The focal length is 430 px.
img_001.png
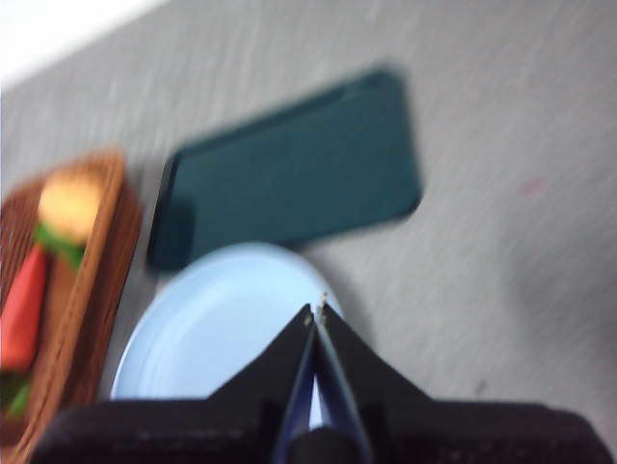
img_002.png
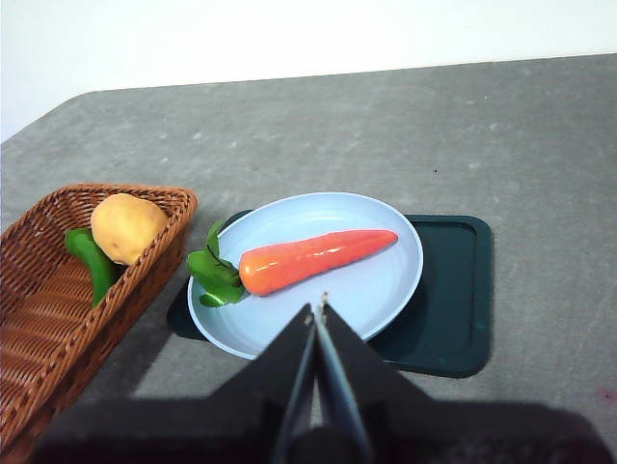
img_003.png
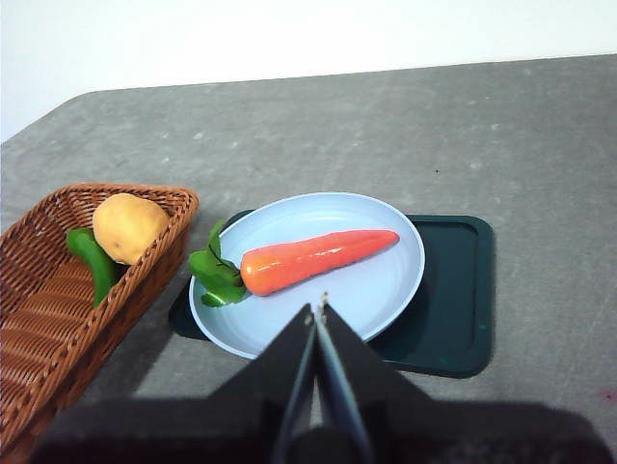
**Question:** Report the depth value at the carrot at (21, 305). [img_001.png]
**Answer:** About 44.3cm

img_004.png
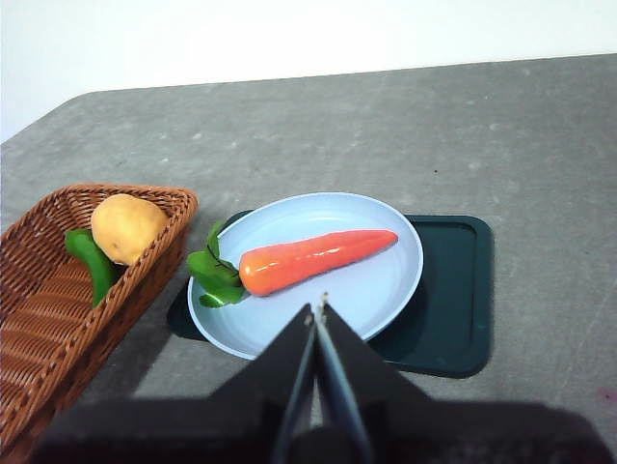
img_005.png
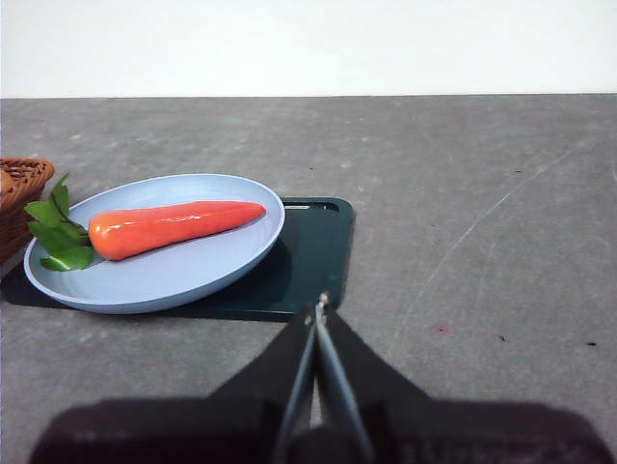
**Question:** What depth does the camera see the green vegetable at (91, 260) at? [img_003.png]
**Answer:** About 41.5cm

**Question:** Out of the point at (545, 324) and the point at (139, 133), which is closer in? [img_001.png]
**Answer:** The point at (545, 324)

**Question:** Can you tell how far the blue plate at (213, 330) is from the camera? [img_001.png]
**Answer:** About 35.3cm

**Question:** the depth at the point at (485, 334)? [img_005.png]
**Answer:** About 28.1cm

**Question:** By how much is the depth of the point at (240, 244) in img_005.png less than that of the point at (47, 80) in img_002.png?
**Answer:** 59.8cm

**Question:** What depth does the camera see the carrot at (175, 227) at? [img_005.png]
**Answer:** About 35.7cm

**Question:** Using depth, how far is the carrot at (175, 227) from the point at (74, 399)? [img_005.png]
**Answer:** About 14.4cm

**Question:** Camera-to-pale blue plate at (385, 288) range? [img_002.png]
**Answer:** About 35.6cm

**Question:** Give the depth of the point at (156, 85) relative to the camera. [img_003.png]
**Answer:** About 88.8cm

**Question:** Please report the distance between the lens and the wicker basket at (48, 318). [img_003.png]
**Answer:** About 41.5cm

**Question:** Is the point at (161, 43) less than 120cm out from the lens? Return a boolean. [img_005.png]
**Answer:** True

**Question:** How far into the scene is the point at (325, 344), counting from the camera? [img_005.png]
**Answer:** About 10.3cm

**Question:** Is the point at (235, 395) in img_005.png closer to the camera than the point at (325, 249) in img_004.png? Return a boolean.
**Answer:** True

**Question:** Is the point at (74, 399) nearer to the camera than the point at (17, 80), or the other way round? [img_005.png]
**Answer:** The point at (74, 399)

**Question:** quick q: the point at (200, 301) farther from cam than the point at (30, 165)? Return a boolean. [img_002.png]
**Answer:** False

